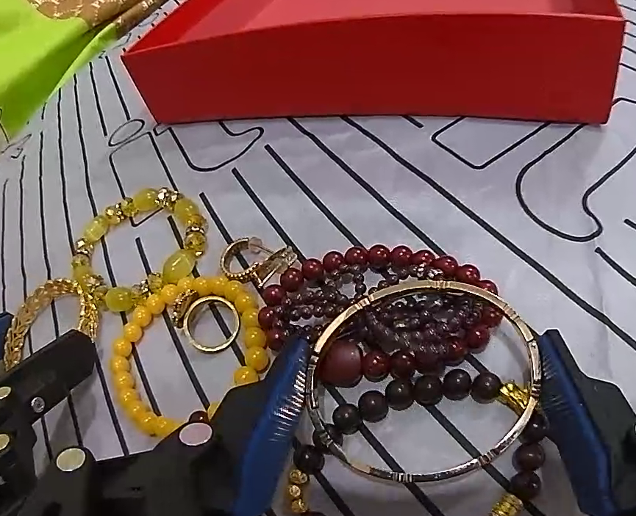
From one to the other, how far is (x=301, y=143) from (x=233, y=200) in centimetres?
4.0

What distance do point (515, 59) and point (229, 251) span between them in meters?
0.132

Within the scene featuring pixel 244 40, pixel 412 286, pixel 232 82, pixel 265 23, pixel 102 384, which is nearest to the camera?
pixel 412 286

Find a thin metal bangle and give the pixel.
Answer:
(423, 474)

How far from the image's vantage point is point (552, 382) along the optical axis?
0.295 ft

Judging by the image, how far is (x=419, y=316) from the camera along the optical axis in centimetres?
12.9

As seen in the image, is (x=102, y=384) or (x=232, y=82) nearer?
(x=102, y=384)

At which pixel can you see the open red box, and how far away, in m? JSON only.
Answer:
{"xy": [378, 68], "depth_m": 0.174}

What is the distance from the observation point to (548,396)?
0.307ft

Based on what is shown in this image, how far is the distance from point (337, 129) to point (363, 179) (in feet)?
0.121

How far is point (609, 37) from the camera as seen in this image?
124 mm

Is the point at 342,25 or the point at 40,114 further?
the point at 40,114

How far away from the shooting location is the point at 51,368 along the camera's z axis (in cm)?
13.7

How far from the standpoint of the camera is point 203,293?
164 millimetres

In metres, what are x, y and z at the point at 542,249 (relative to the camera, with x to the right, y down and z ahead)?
(0.073, -0.002, 0.136)

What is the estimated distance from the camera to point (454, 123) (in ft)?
0.596

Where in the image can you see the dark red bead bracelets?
[406,263]

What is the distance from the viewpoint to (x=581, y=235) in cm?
13.3

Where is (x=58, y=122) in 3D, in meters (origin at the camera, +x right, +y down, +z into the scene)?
(-0.217, -0.102, 0.316)

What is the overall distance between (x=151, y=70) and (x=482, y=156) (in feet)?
0.560
